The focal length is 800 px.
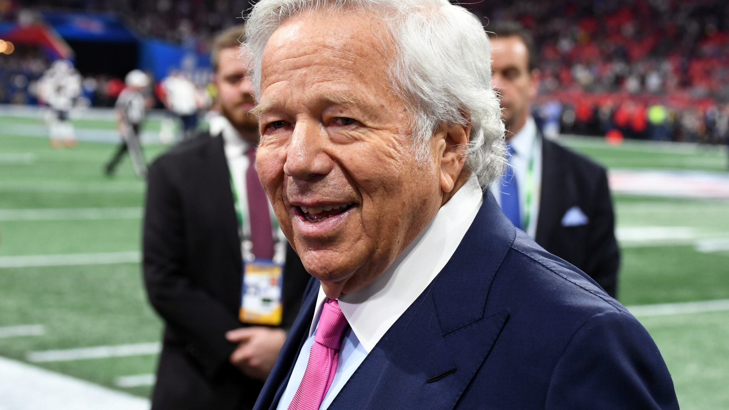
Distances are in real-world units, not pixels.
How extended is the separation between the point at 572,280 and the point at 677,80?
40756mm

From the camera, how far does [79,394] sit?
15.8 ft

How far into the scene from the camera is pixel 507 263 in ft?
4.78

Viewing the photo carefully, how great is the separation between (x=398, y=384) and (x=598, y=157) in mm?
24773

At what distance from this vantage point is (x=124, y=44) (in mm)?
45219

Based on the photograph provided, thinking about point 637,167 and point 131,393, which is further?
point 637,167

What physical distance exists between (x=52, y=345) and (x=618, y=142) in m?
32.6

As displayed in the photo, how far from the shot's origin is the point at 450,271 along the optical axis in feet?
4.90

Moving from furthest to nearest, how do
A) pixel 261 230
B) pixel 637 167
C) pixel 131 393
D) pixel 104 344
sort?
pixel 637 167
pixel 104 344
pixel 131 393
pixel 261 230

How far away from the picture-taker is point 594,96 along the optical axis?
38906 mm

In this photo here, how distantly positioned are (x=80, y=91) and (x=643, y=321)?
1545 inches

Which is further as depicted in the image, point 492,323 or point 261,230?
point 261,230

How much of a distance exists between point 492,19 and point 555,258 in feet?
158

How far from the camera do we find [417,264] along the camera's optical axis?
60.7 inches

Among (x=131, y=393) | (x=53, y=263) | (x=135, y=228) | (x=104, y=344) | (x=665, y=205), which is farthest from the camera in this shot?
(x=665, y=205)

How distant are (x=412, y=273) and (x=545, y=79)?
4258 cm

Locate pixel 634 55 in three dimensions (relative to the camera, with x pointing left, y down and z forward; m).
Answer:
(-14.23, -7.92, 42.19)

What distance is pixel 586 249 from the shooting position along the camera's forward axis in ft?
10.8

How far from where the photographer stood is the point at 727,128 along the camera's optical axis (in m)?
32.9

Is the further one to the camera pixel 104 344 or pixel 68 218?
pixel 68 218

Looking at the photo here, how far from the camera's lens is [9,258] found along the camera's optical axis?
850 cm

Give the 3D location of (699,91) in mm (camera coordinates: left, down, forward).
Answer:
(-15028, -5077, 35844)

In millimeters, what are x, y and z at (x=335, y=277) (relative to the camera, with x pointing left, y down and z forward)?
(55, 139, 1531)
